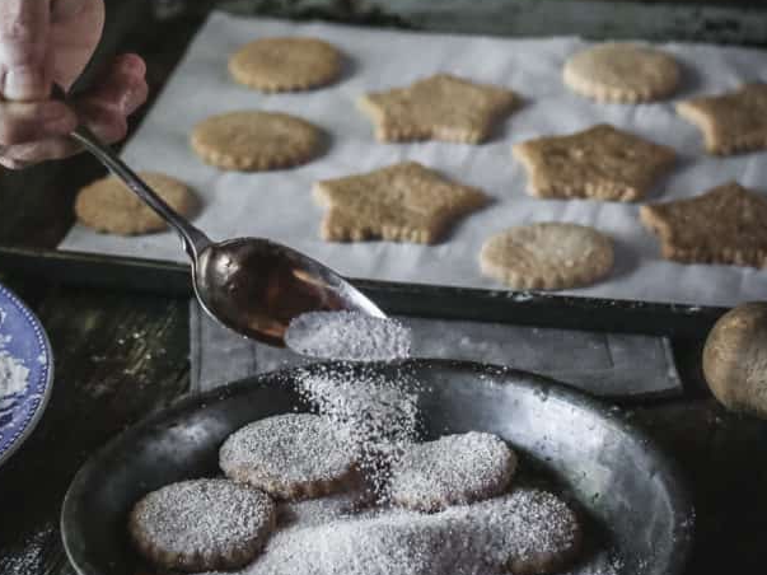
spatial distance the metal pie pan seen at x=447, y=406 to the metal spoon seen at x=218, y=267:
0.11 meters.
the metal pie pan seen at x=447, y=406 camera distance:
0.89 meters.
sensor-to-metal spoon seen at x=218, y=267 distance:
0.94 meters.
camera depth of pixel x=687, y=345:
0.97 meters.
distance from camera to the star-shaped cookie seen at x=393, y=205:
1.08 meters.
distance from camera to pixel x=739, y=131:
1.13 meters.
